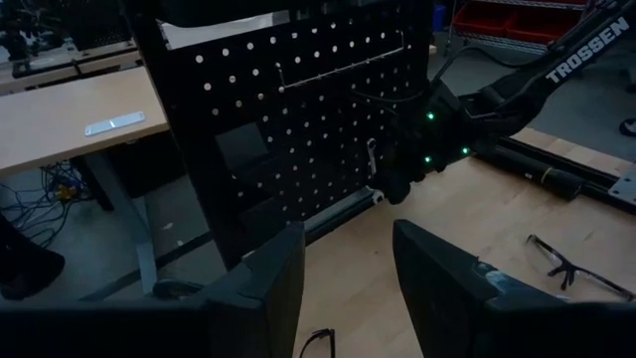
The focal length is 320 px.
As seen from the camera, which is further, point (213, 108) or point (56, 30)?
point (56, 30)

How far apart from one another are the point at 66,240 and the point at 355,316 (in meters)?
1.971

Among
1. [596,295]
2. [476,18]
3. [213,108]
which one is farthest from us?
[476,18]

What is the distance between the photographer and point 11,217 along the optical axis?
1945mm

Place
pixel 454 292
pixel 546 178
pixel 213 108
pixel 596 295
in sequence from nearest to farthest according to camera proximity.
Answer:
pixel 454 292 → pixel 213 108 → pixel 596 295 → pixel 546 178

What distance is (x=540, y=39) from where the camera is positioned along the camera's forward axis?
116.83 inches

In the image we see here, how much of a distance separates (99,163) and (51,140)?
0.332 metres

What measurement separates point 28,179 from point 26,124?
1.465 m

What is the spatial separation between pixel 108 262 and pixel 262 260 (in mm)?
1924

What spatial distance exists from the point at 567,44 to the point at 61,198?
8.014 feet

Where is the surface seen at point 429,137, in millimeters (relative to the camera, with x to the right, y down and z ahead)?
(163, -66, 478)

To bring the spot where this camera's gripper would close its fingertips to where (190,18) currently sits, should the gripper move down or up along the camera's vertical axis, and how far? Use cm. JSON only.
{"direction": "up", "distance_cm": 15.5}

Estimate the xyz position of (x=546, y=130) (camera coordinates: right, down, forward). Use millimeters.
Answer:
(1609, -366, 2265)

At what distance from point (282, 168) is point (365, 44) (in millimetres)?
228

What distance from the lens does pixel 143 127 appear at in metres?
1.030

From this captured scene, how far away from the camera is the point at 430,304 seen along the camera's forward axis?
80 millimetres

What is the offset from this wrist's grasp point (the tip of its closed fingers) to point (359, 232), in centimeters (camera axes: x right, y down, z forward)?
(6.3, 7.4, 49.3)

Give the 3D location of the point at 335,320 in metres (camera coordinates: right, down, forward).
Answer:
(0.022, 0.202, 0.468)

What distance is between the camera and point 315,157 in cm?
53.0

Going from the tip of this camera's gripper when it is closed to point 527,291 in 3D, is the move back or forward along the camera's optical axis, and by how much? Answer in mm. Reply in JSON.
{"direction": "back", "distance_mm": 47}

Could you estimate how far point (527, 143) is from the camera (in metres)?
0.756

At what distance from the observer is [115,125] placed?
3.476 ft

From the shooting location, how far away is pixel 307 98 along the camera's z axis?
1.542 feet

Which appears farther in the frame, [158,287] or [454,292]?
[158,287]

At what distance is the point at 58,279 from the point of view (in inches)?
61.45

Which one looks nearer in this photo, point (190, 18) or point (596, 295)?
point (190, 18)

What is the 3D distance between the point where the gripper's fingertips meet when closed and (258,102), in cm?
35.2
